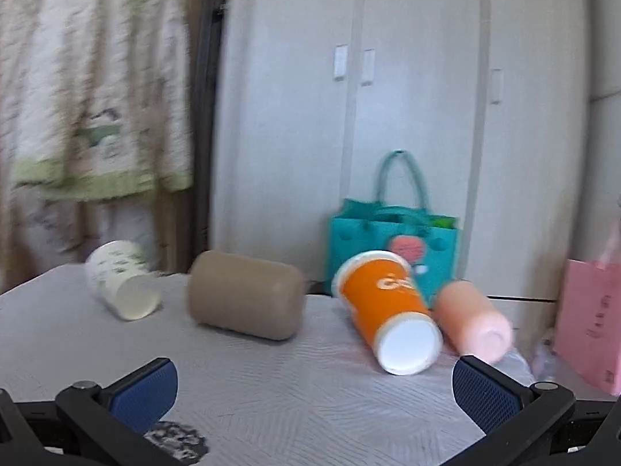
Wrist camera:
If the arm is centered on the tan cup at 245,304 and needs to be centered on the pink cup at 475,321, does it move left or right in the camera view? Right
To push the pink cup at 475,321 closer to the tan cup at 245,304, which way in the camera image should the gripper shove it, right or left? Left
